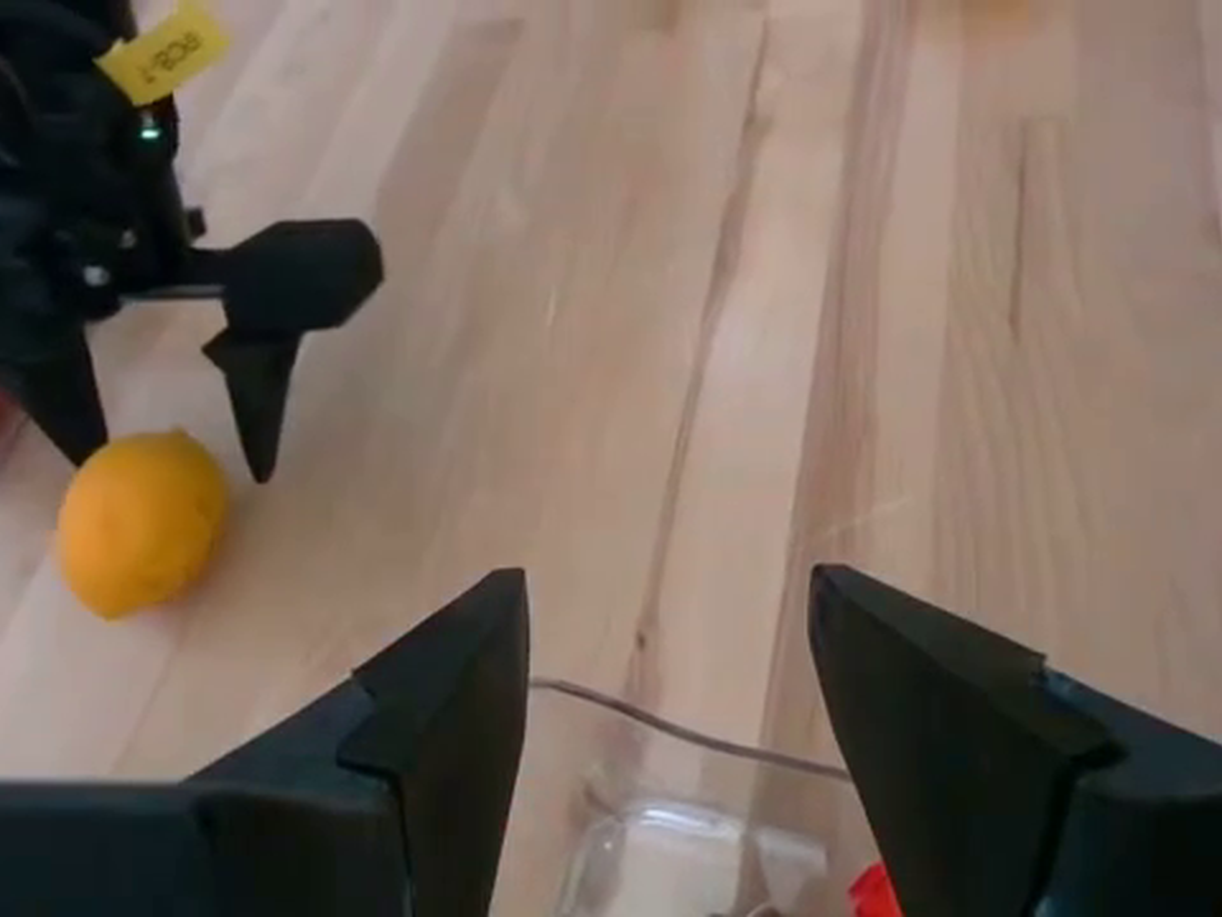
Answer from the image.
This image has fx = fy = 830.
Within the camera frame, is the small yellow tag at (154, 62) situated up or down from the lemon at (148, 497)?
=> Up
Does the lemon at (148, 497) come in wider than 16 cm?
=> No
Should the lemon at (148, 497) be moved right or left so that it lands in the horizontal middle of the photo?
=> Right
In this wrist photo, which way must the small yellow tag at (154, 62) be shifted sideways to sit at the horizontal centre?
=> Right
